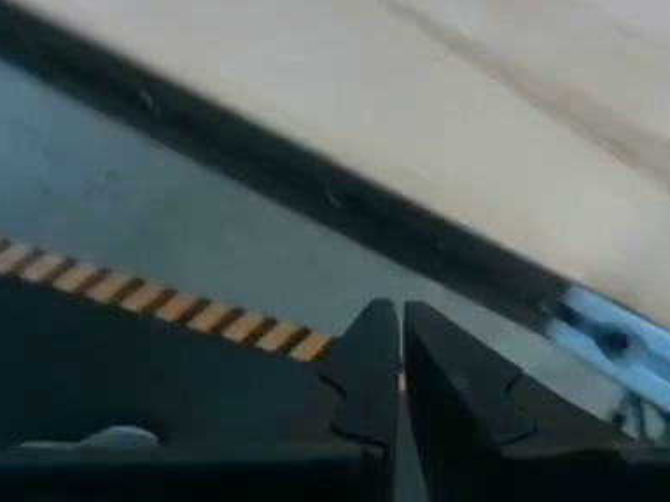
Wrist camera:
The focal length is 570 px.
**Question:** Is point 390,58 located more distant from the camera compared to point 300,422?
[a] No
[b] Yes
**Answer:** [b]

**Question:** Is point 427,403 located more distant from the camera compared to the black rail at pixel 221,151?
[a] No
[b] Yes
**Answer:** [a]

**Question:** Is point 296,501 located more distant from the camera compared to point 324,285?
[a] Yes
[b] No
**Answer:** [b]

